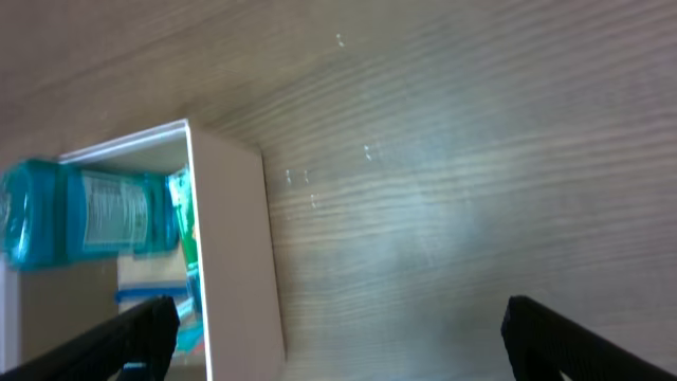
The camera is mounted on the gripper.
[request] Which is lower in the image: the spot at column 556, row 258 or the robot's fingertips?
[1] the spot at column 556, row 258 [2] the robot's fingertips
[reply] [2] the robot's fingertips
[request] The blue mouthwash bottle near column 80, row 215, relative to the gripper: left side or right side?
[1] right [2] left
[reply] [2] left
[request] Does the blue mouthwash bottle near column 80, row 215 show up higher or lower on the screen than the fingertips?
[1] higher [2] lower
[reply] [1] higher
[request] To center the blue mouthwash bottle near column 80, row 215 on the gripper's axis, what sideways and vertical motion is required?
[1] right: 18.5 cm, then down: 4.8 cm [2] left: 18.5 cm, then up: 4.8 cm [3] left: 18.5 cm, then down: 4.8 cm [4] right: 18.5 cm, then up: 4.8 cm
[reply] [3] left: 18.5 cm, then down: 4.8 cm
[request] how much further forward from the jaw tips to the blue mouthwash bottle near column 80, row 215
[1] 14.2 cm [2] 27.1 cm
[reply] [1] 14.2 cm
